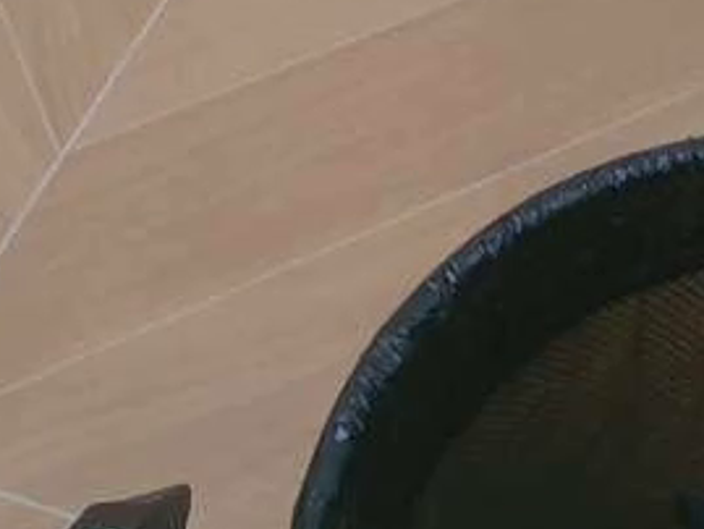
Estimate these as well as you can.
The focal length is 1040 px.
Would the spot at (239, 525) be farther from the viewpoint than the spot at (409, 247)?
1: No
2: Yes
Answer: 1
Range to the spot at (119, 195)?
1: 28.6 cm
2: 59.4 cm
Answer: 2
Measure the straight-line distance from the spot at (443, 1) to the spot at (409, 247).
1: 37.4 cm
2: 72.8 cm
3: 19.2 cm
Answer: 3
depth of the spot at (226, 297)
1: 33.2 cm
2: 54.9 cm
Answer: 2
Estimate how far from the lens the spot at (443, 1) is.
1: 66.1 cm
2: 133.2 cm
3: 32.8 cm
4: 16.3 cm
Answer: 1
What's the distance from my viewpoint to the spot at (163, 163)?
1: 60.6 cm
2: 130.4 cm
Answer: 1
